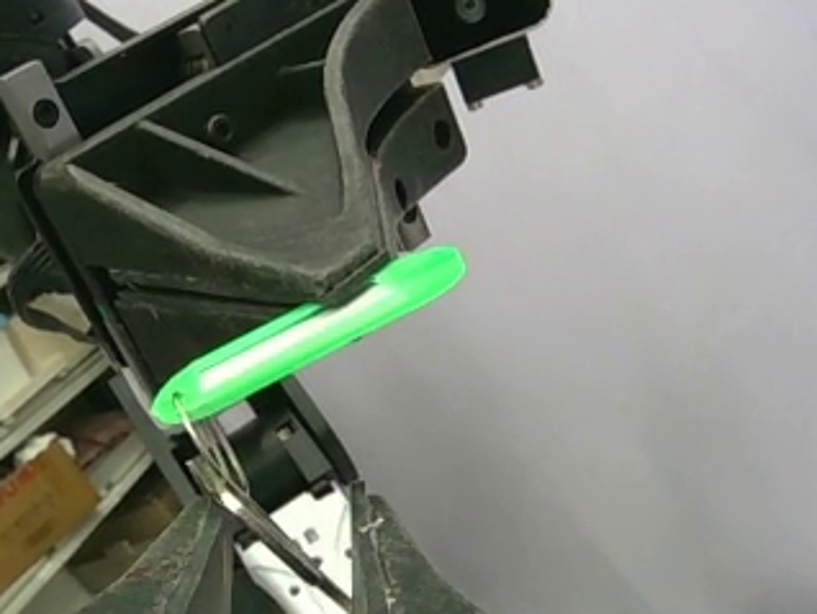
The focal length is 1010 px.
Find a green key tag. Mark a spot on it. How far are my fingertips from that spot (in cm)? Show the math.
Where the fingertips would meet: pixel (289, 517), depth: about 14.9 cm
Green key tag: pixel (412, 281), depth: about 14.4 cm
Ahead = object depth - fingertip depth = 14.4 - 14.9 = -0.5 cm
Right of the fingertips: about 1.8 cm
Down from the fingertips: about -3.4 cm
Distance = sqrt(ahead^2 + right^2 + down^2) = sqrt((-0.5)^2 + 1.8^2 + (-3.4)^2) = 3.9 cm
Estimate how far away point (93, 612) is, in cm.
10.1
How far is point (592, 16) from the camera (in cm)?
53.9
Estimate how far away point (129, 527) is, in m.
2.828
